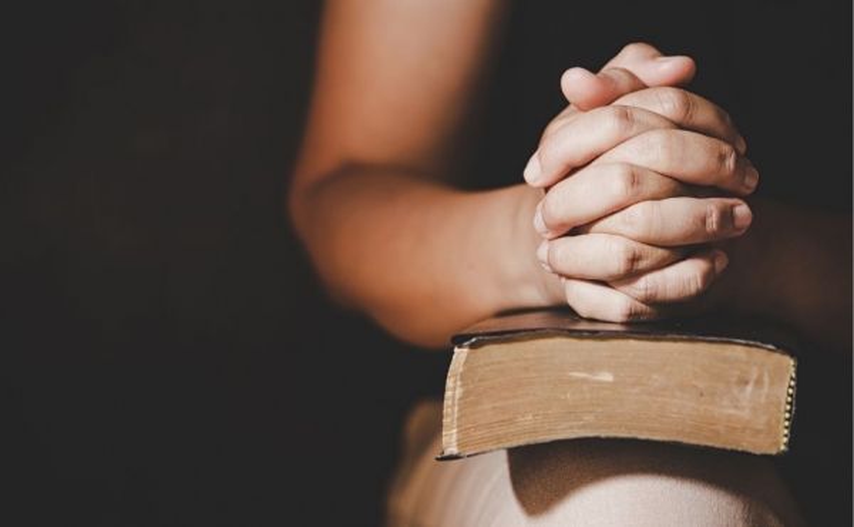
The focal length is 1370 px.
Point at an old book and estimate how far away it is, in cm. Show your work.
Pixel: (617, 385)
Edges: (446, 385), (793, 382)
Size in pixels = sqrt((793 - 446)^2 + (385 - 382)^2) = 347 px
Actual size ≈ 12.5 cm
Distance from the camera = focal length * actual size / size in pixels = 1370 * 12.5 / 347 = 49.4 cm
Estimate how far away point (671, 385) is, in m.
0.49
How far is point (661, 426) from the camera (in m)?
0.49
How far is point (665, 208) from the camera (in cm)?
50.5
